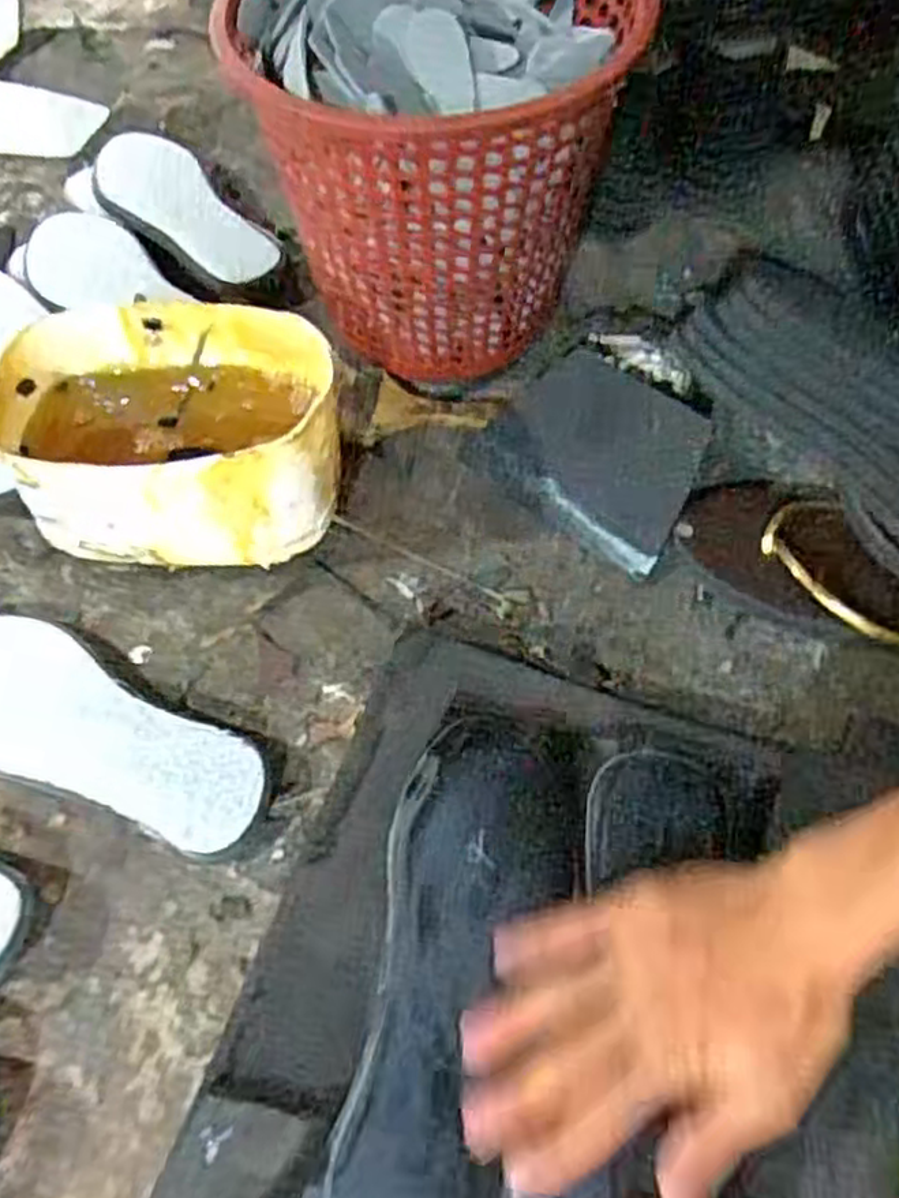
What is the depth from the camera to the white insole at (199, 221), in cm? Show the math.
Opposite edges: (102, 146), (274, 276)
Real size across the line of sight ≈ 18.3 cm
Apparent size = √((274 - 102)² + (276 - 146)²) = 216 px
Focal length ≈ 930 px
Depth = focal length · real size / apparent size = 930 · 18.3 / 216 = 78.8 cm
